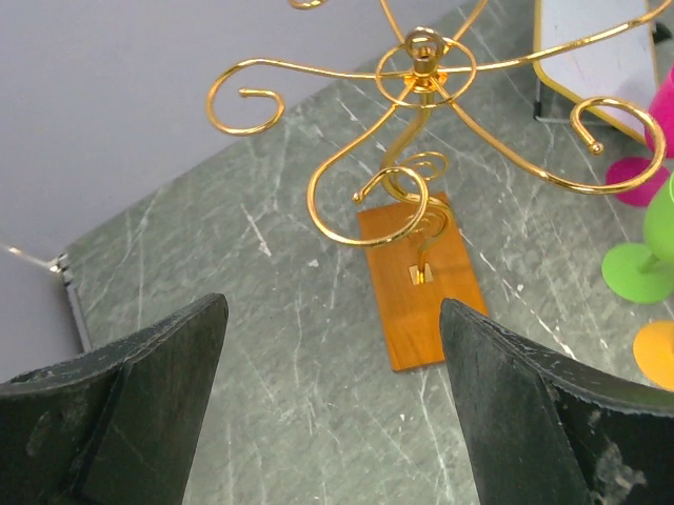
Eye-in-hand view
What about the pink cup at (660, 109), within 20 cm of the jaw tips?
nope
